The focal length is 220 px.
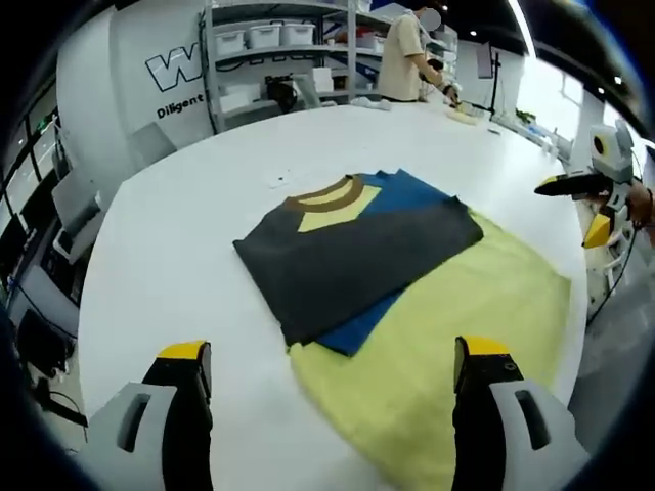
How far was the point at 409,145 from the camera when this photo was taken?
20.51 inches

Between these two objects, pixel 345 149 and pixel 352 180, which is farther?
pixel 345 149

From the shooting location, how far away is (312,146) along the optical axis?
0.51 m

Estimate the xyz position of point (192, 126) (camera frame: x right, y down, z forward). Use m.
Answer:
(-1.489, -1.276, 1.706)

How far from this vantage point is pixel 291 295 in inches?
8.10

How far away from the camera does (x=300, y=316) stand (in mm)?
190

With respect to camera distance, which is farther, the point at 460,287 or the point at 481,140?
the point at 481,140

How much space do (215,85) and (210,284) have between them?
1.86m

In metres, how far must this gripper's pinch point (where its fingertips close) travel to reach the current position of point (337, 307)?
0.07

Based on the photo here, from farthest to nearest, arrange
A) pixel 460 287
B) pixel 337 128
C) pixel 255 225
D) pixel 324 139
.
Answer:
pixel 337 128 > pixel 324 139 > pixel 255 225 > pixel 460 287

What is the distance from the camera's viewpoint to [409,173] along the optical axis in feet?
1.32

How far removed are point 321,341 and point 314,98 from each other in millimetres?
1611

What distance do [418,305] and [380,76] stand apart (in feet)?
5.35

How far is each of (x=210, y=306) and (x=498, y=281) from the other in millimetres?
345

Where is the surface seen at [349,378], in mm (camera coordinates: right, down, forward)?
(14, 110, 155)

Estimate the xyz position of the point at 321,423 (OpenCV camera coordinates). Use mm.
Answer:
(-8, 141, 128)

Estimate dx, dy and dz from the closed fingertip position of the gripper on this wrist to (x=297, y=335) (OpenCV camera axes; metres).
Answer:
(-0.028, 0.028, 0.053)

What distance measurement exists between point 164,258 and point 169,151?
1.71 metres

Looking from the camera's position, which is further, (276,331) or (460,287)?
(460,287)

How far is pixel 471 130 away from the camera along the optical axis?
0.79 metres

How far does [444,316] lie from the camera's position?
190mm

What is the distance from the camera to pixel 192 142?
1803mm

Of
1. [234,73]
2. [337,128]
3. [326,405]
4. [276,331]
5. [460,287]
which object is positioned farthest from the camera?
[234,73]

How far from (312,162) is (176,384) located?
0.45 m

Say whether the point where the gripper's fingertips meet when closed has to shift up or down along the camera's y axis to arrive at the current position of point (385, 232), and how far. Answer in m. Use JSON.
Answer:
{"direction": "up", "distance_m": 0.067}

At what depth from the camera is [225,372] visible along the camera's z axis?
0.509 feet

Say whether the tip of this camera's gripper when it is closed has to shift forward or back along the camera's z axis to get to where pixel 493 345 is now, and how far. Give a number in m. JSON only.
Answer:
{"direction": "back", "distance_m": 0.047}
